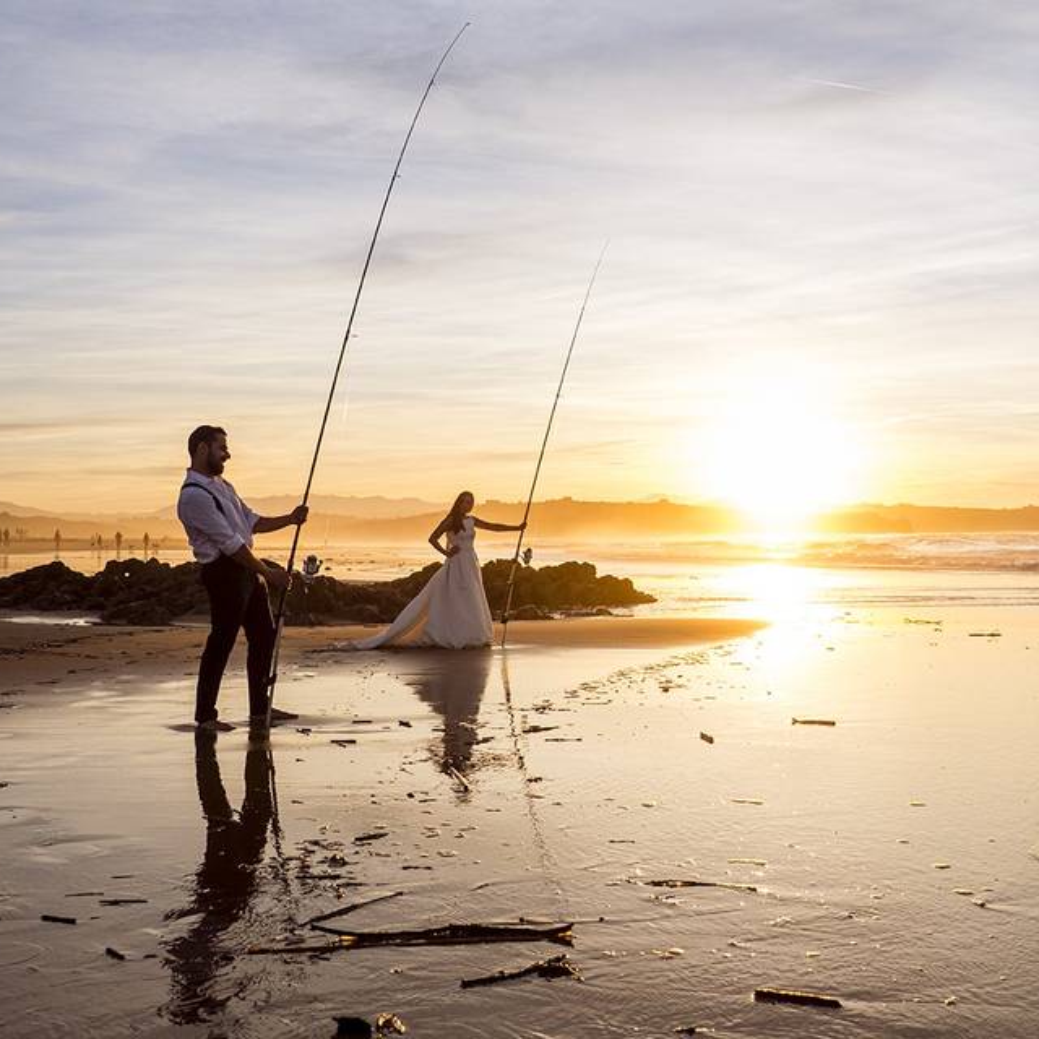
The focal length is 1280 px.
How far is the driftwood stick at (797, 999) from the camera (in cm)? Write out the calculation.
Edges: (752, 994), (842, 1003)
Real span ≈ 24.6 cm
Apparent span = sqrt((842 - 752)^2 + (1003 - 994)^2) = 90 px
Depth = focal length * real span / apparent span = 1280 * 24.6 / 90 = 349.9 cm
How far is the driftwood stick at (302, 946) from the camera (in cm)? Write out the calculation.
Edges: (245, 952), (360, 939)
Real span ≈ 34.6 cm
Apparent span = sqrt((360 - 245)^2 + (952 - 939)^2) = 116 px
Depth = focal length * real span / apparent span = 1280 * 34.6 / 116 = 381.8 cm
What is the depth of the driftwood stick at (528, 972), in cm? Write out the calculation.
Edges: (461, 980), (579, 970)
Real span ≈ 33.9 cm
Apparent span = sqrt((579 - 461)^2 + (980 - 970)^2) = 118 px
Depth = focal length * real span / apparent span = 1280 * 33.9 / 118 = 367.7 cm
